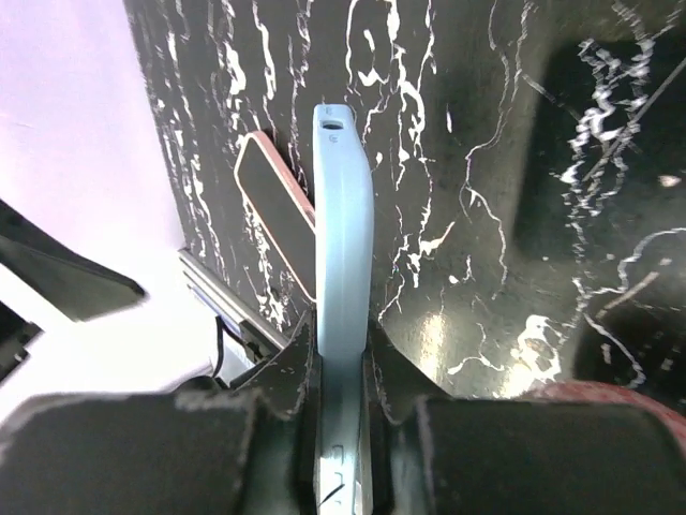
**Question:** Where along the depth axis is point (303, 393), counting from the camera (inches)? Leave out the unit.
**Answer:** 3.1

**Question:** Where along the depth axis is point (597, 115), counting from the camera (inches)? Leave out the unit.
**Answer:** 6.6

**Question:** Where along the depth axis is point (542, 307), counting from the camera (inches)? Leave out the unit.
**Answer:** 8.8

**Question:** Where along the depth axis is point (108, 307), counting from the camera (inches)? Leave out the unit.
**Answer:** 8.7

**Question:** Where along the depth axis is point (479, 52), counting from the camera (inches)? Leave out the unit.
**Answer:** 7.6

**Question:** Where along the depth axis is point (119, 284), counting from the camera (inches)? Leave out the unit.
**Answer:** 8.2

